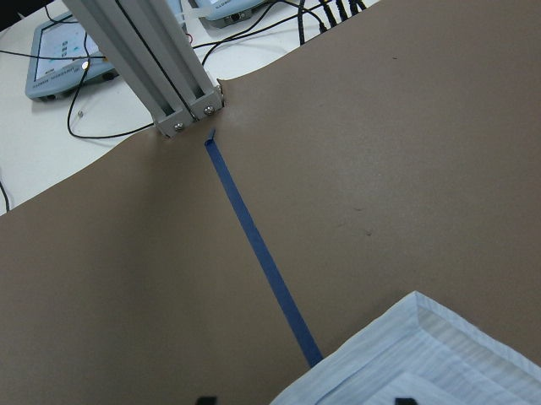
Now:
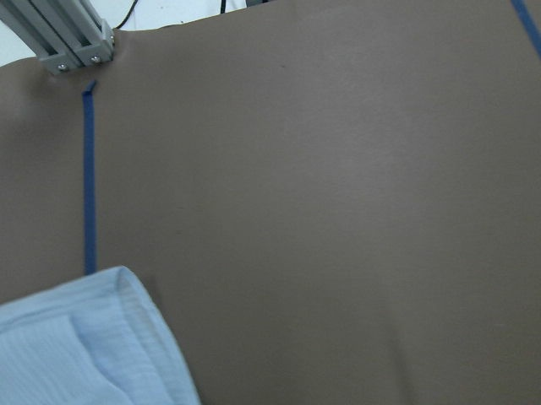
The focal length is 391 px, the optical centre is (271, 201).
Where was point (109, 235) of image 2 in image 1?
[291, 261]
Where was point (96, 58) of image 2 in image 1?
[209, 108]
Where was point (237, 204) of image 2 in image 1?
[419, 184]
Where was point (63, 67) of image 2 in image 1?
[179, 125]
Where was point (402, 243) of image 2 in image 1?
out of view
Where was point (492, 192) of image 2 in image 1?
out of view
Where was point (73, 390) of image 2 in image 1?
out of view
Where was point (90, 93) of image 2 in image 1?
[212, 141]
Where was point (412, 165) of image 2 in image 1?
out of view
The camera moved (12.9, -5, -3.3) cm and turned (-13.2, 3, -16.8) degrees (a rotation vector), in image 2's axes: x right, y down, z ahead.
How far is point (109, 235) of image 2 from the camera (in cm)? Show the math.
Same point in image 1: (291, 261)
Lens distortion: small
With the camera's turn undone = (291, 261) rotated by (13.2, -3, 16.8) degrees = (266, 172)
Parallax in x = 266 - 109 = 157 px
Pixels from centre = 266 - 271 = -5 px
Depth = (focal length * move right - pixels from centre * move ahead) / parallax = (391 * 12.9 - (-5) * (-3.3)) / 157 = (5043.9 - 16.5) / 157 = 5027.4 / 157 = 32.0 cm
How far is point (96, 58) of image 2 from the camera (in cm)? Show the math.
Same point in image 1: (209, 108)
Lens distortion: small
With the camera's turn undone = (209, 108) rotated by (13.2, -3, 16.8) degrees = (228, -14)
Parallax in x = 228 - 96 = 132 px
Pixels from centre = 228 - 271 = -43 px
Depth = (focal length * move right - pixels from centre * move ahead) / parallax = (391 * 12.9 - (-43) * (-3.3)) / 132 = (5043.9 - 141.9) / 132 = 4902 / 132 = 37.1 cm
